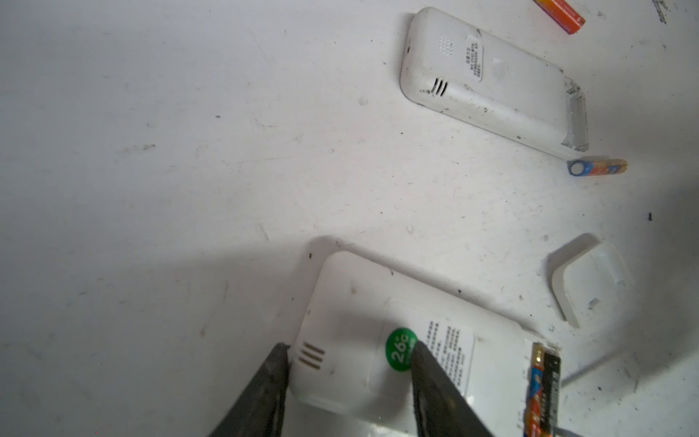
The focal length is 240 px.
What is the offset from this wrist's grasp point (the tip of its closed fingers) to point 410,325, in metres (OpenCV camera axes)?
(0.026, -0.009, 0.005)

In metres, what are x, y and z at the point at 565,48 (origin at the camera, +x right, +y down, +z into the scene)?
(0.171, -0.120, 0.192)

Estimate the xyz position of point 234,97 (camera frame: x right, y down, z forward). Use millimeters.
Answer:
(-53, -50, 115)

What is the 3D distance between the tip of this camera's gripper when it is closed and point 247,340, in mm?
40

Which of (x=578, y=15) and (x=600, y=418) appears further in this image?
(x=578, y=15)

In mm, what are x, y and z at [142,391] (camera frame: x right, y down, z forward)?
(-73, 60, 87)

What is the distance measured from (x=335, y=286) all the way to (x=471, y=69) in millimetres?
133

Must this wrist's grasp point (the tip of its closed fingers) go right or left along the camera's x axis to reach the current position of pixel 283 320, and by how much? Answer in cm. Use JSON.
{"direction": "left", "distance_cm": 2.7}

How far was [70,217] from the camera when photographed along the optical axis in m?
0.091

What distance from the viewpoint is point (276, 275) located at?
10.6 cm

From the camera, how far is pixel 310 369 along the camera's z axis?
8.8cm

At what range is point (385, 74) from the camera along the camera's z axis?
0.461 ft

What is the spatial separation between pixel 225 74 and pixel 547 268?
0.198 m

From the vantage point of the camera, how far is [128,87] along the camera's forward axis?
10.4 centimetres

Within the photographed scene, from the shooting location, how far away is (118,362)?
0.286 feet

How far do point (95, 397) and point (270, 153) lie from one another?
0.103 metres

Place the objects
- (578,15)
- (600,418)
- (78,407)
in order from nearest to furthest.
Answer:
(78,407) < (600,418) < (578,15)

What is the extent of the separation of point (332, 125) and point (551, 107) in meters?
0.135

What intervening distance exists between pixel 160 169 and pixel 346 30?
116mm

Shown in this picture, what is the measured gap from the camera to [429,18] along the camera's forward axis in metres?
0.138

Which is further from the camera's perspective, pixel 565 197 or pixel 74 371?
pixel 565 197

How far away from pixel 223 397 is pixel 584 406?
7.16 inches

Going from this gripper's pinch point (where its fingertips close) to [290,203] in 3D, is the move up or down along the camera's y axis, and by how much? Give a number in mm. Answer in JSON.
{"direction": "up", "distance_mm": 55}

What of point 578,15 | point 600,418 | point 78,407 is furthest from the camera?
point 578,15

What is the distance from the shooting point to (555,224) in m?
0.151

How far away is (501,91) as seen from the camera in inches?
5.52

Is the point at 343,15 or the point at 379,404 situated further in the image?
the point at 343,15
